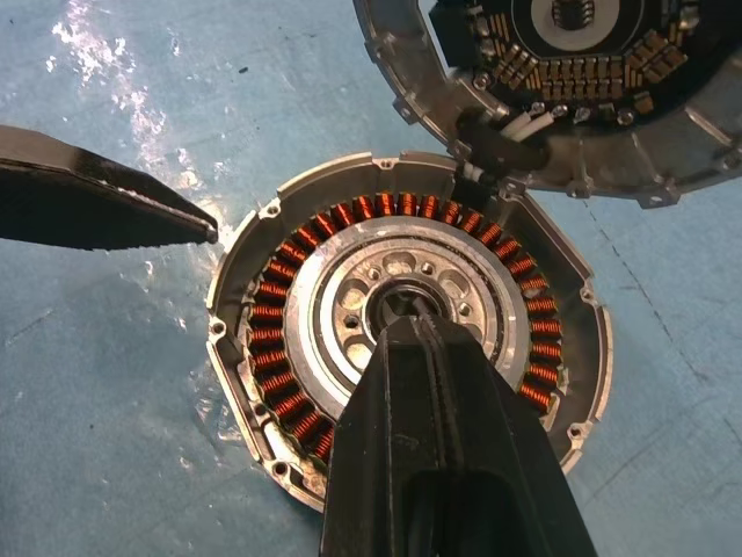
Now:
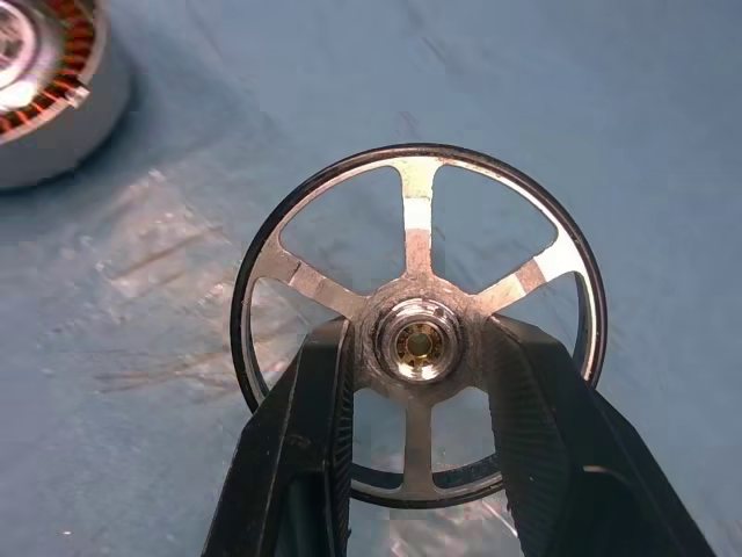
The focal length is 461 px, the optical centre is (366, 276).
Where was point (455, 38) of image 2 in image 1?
out of view
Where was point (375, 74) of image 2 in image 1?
out of view
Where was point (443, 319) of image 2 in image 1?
moved
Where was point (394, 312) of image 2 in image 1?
moved
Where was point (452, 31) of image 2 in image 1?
out of view
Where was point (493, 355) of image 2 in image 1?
on the gripper
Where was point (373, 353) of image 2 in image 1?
moved
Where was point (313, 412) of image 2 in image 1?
on the gripper
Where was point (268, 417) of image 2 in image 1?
on the gripper
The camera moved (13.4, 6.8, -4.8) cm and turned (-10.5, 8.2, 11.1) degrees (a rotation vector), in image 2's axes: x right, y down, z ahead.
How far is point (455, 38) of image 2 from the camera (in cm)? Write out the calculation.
Match in image 1: out of view, so can't triangulate
Estimated depth ~ 23.4 cm
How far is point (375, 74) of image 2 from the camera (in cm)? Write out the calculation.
Match in image 1: out of view, so can't triangulate
Estimated depth ~ 22.0 cm
